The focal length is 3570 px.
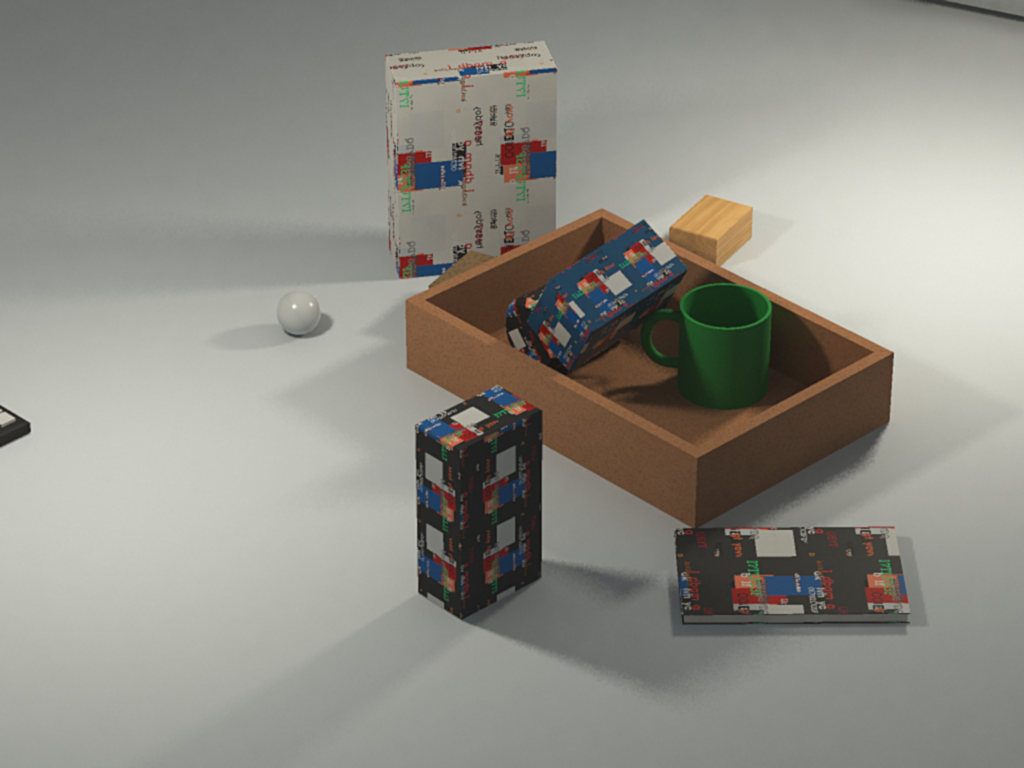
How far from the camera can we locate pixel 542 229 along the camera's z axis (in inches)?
139.40

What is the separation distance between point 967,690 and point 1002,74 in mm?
1147

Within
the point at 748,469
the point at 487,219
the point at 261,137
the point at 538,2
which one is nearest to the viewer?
the point at 748,469

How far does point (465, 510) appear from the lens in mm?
2986

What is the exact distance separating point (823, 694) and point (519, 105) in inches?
30.58

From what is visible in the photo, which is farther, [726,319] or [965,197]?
[965,197]

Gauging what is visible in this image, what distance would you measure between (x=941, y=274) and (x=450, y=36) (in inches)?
28.79

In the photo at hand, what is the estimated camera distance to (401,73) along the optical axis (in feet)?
11.29

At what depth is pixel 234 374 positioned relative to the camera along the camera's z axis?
3384 millimetres

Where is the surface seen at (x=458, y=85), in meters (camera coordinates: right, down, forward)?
(-0.052, -0.287, 3.439)

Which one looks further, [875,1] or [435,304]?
[875,1]

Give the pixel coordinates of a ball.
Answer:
(298, 312)

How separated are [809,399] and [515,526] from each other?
0.33m

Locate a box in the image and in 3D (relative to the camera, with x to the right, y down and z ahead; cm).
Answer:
(479,501), at (-2.7, 9.8, 299.4)

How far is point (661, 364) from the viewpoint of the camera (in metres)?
3.35

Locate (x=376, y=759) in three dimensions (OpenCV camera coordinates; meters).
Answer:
(-0.109, 0.302, 2.876)

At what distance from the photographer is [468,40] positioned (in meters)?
4.00

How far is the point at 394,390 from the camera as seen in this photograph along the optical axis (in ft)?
11.02

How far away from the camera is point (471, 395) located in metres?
3.33
